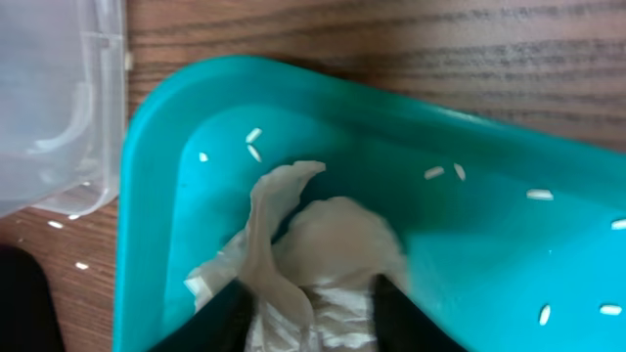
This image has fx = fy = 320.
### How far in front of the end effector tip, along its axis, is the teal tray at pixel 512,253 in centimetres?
around 1.3 cm

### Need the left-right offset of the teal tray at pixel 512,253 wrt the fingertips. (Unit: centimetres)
right: 6.7 cm

